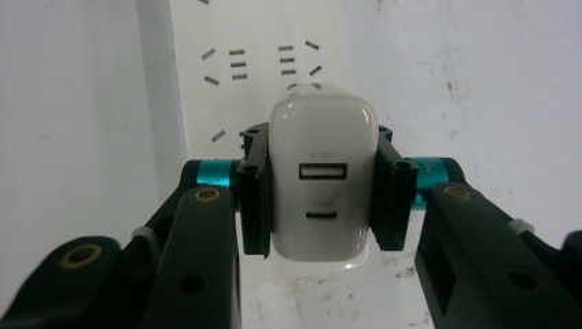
From the camera's point of view, which is nearer: the white charger or the power strip?
=> the white charger
Please estimate the real-world length of the white charger, taking its longest visible dimension. (Unit: centimeters) No need to be exact.
=> 6 cm
how wide the white charger is? (Unit: centimeters) No need to be exact.
=> 3 cm
